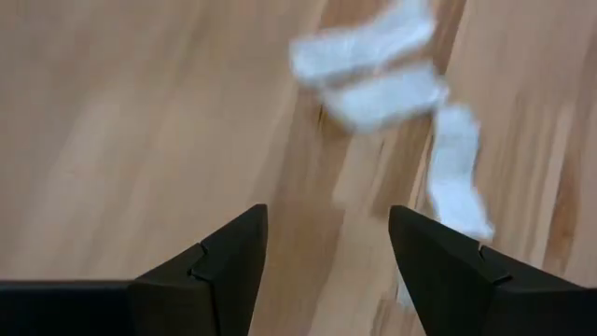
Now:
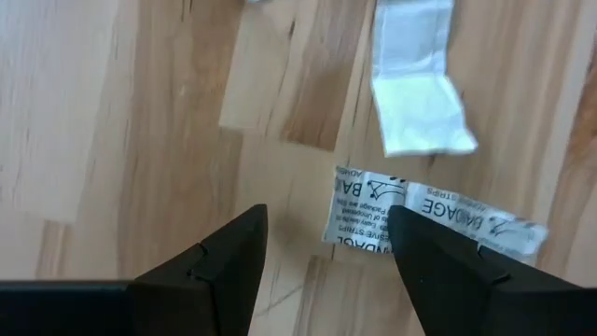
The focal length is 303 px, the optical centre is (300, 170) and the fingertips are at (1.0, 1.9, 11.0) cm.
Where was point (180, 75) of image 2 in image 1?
[311, 169]
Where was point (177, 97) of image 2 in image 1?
[307, 181]
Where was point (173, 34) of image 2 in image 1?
[309, 141]
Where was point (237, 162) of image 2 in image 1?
[339, 228]
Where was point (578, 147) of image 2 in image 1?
[554, 242]
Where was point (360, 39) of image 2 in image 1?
[420, 163]
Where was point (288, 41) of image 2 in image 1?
[378, 158]
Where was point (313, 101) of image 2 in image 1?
[390, 195]
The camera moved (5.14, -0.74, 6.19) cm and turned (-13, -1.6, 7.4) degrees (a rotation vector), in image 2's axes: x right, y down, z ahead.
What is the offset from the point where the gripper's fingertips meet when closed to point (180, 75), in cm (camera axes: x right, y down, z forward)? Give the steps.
Match in image 1: (311, 169)
Lens distortion: small
With the camera's turn undone = (311, 169) rotated by (13, 1.6, -7.4) degrees = (315, 97)
Parallax in x = 315 - 180 = 135 px
Pixels from centre = 315 - 300 = 15 px
Depth = (focal length * move right - pixels from centre * move ahead) / parallax = (303 * 5.14 - 15 * 6.19) / 135 = (1557.42 - 92.85) / 135 = 1464.57 / 135 = 10.8 cm
Right of the camera = (x - centre x) * depth / focal length = (180 - 300) * 10.8 / 303 = -4.3 cm
Down from the camera = (y - centre y) * depth / focal length = (75 - 170) * 10.8 / 303 = -3.4 cm
Offset = (right, down, depth) - fingertips = (-4.3, -3.4, 10.8) - (1.0, 1.9, 11.0) = (-5.3, -5.3, -0.2) cm
Between the fingers? no
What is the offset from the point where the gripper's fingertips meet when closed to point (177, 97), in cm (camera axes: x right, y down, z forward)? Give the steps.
Match in image 1: (307, 181)
Lens distortion: small
With the camera's turn undone = (307, 181) rotated by (13, 1.6, -7.4) degrees = (313, 110)
Parallax in x = 313 - 177 = 136 px
Pixels from centre = 313 - 300 = 13 px
Depth = (focal length * move right - pixels from centre * move ahead) / parallax = (303 * 5.14 - 13 * 6.19) / 136 = (1557.42 - 80.47) / 136 = 1476.95 / 136 = 10.9 cm
Right of the camera = (x - centre x) * depth / focal length = (177 - 300) * 10.9 / 303 = -4.4 cm
Down from the camera = (y - centre y) * depth / focal length = (97 - 170) * 10.9 / 303 = -2.6 cm
Offset = (right, down, depth) - fingertips = (-4.4, -2.6, 10.9) - (1.0, 1.9, 11.0) = (-5.4, -4.5, -0.1) cm
Between the fingers? no
